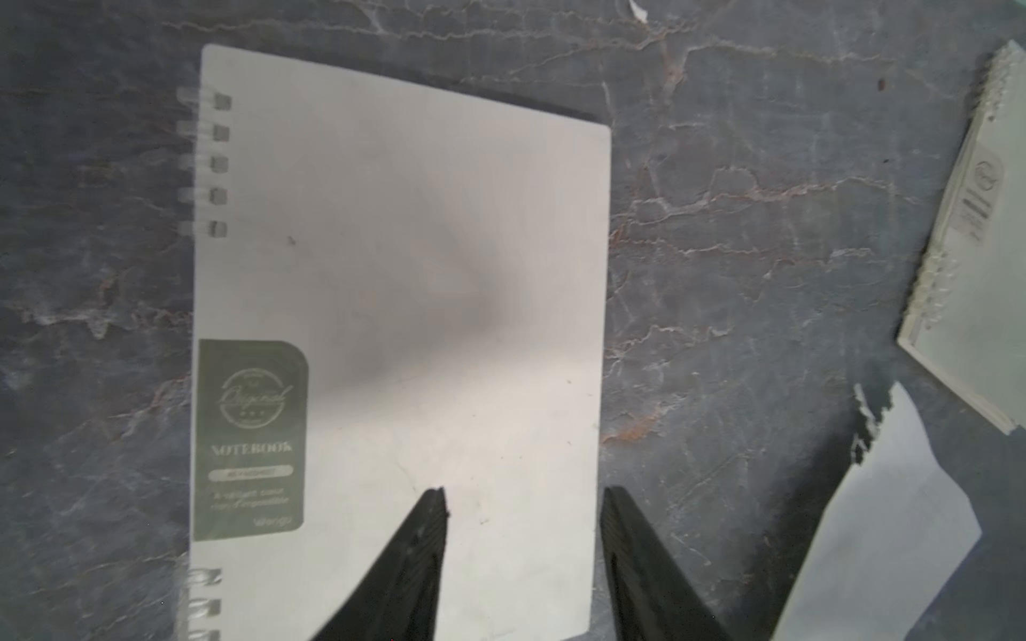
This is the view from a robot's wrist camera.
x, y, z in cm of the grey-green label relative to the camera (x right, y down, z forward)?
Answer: (-9.6, 2.4, 12.8)
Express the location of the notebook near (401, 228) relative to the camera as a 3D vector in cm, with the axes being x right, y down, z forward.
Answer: (-4.5, -3.0, 13.8)
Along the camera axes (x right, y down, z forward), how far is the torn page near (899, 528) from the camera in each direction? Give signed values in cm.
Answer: (24.6, 13.1, 23.0)
